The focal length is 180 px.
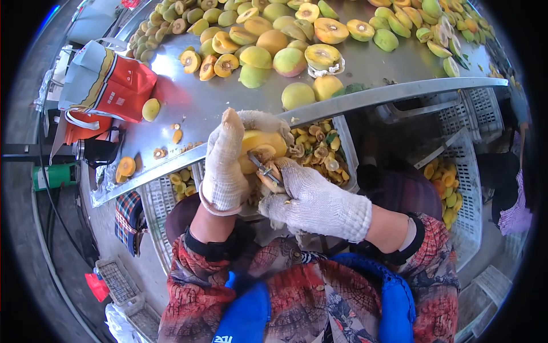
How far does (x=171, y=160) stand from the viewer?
12.57 inches

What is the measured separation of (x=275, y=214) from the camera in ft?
0.62

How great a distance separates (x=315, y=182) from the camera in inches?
6.98

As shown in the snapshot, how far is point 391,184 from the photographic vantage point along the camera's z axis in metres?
0.30

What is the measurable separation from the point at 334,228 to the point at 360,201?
0.04 meters

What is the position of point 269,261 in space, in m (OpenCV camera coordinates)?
(0.000, 0.198, 0.342)

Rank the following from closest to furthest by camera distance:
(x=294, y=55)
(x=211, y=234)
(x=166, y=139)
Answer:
(x=211, y=234) → (x=294, y=55) → (x=166, y=139)

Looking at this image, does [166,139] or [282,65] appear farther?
[166,139]

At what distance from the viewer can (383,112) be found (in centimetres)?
42.7

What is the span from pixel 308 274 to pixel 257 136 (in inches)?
8.36

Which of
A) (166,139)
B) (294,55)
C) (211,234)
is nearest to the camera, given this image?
(211,234)

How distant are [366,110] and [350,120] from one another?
3.21 inches

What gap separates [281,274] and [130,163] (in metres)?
0.50

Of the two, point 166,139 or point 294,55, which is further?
point 166,139

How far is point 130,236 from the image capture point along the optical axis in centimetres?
64.8

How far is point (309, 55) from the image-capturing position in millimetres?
264

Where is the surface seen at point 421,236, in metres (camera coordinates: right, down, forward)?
(0.191, 0.083, 0.146)

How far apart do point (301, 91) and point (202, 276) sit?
1.104 ft

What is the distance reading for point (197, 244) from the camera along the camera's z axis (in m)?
0.21

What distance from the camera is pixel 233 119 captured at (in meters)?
0.14

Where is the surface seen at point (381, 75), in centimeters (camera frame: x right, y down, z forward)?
(22.5, -19.1, 26.0)

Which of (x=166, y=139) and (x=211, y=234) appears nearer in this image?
(x=211, y=234)

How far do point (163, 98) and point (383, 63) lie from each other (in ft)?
1.87
